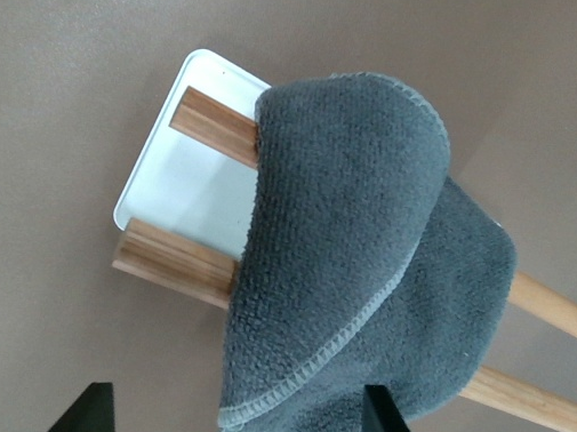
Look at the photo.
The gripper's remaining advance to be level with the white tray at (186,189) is 0.09 m.
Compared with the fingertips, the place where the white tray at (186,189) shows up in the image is higher.
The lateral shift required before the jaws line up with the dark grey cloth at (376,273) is 0.04 m right.
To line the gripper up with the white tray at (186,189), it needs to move 0.04 m left.
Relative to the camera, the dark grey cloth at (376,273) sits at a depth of 0.13 m.
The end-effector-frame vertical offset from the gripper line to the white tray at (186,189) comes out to 0.08 m up.
